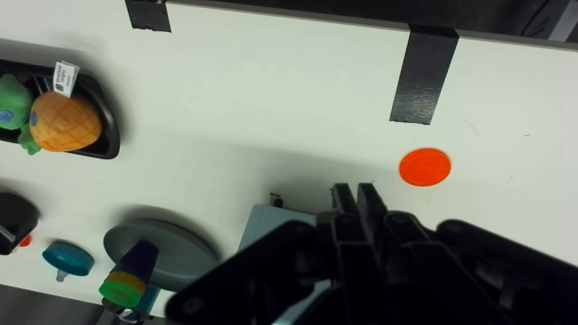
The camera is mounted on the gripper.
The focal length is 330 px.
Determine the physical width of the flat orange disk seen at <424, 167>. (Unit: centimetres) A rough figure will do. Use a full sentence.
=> Side to side, the width of the flat orange disk seen at <424, 167> is about 7 cm.
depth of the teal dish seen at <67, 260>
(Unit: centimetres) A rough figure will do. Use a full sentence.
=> In this image, the depth of the teal dish seen at <67, 260> is roughly 80 cm.
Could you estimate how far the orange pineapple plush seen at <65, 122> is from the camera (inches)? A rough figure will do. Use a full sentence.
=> Seen from the camera, the orange pineapple plush seen at <65, 122> lies at a depth of 17 in.
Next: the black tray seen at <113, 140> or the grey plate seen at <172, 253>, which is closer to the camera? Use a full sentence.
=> Of the black tray seen at <113, 140> and the grey plate seen at <172, 253>, the one in front from the camera's view is the black tray.
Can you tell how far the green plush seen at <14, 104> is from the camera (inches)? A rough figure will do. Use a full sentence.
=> The range from the camera to the green plush seen at <14, 104> is 18 in.
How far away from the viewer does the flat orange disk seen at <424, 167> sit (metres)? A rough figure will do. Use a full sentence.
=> From the lens, the flat orange disk seen at <424, 167> is about 0.46 m away.
